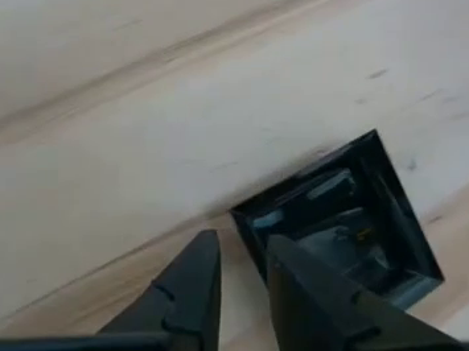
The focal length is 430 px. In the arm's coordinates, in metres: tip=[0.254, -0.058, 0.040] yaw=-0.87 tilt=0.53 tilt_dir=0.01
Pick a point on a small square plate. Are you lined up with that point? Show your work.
Small square plate: pixel (336, 207)
Spot straight below the gripper: (200, 238)
Gap right in the picture ≈ 0.047 m
Gap up in the picture ≈ 0.011 m
Picture right, in the arm's axes = (cos(yaw), sin(yaw)) = (cos(-0.87), sin(-0.87)) = (0.645, -0.764)
Picture up, in the arm's axes = (-sin(yaw), cos(yaw)) = (0.764, 0.645)
Move = gap right × picture right + gap up × picture up = 0.047 × (0.645, -0.764) + 0.011 × (0.764, 0.645) = (0.039, -0.029) m
Goal = tip + move = (0.254, -0.058) + (0.039, -0.029) = (0.293, -0.087) m
Length of the move = √(0.039² + (-0.029)²) = 0.049 m
Lined up (within 0.02 m)? 0.049 ≥ 0.02, so no
